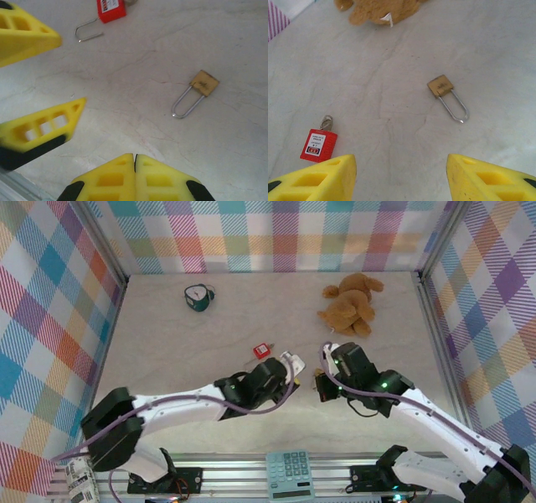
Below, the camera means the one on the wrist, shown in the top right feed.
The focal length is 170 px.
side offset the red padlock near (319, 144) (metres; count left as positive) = +0.12
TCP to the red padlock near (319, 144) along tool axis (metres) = 0.12
